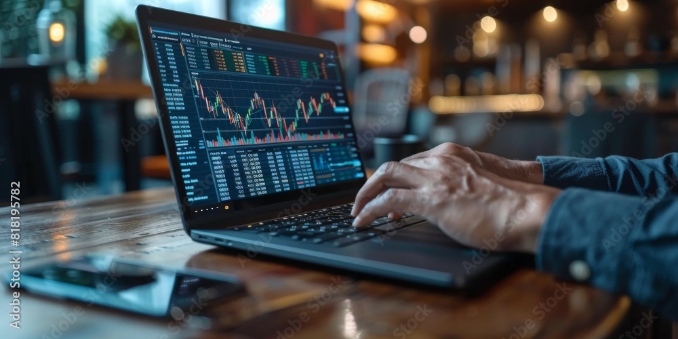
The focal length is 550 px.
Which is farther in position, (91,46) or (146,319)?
(91,46)

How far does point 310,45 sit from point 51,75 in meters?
1.62

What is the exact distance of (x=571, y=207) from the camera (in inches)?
17.4

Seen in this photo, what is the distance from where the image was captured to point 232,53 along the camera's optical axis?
725mm

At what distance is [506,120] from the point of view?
5.18 meters

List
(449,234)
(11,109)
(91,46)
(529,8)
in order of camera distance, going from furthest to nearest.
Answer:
(529,8), (91,46), (11,109), (449,234)

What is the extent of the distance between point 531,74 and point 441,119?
1.00m

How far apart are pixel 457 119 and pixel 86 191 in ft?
9.02

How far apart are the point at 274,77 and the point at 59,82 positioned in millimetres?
1569

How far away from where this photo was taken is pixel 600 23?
530cm

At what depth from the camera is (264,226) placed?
1.91ft

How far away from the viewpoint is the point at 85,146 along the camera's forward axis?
10.2ft

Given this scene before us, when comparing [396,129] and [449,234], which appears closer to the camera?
[449,234]

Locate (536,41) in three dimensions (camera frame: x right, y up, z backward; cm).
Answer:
(203, 131, -561)

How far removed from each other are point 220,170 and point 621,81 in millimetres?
5276

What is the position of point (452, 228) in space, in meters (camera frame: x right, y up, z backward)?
(0.10, -0.05, -0.47)

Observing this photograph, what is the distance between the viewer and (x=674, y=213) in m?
0.41

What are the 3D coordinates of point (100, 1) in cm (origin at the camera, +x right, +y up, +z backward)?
(-156, 110, -356)

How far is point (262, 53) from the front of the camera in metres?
0.77

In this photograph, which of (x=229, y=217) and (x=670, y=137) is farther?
(x=670, y=137)

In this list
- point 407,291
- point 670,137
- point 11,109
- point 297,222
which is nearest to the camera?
point 407,291

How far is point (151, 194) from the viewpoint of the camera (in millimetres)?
1079

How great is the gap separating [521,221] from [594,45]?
18.3 ft
